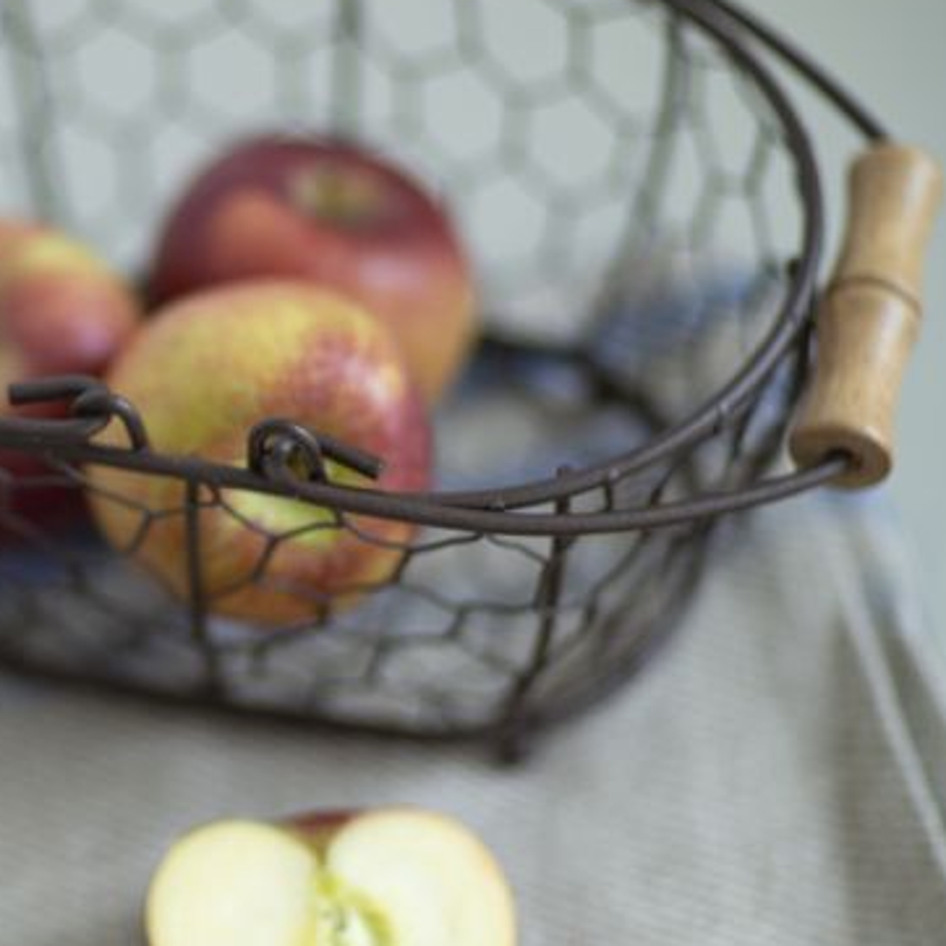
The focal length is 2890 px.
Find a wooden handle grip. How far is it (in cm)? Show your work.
Location: (868, 314)
Endpoints: (837, 482), (902, 147)
Span in pixels = sqrt((902 - 837)**2 + (482 - 147)**2) = 341 px
Actual span ~ 6.4 cm
Distance from the camera = focal length * actual span / span in pixels = 2890 * 6.4 / 341 = 54.2 cm
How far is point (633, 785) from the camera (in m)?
0.602
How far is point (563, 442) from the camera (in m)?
0.659
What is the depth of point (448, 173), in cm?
72.4
